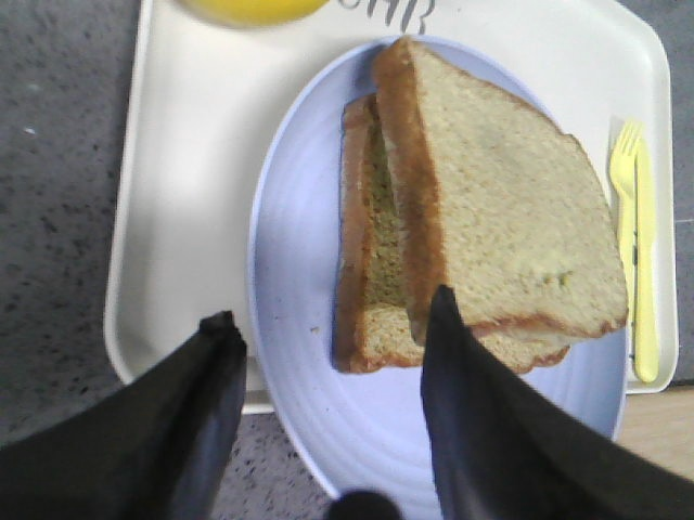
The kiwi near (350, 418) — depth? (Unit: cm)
Not in the image
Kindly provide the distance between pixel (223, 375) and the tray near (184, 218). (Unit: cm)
11.5
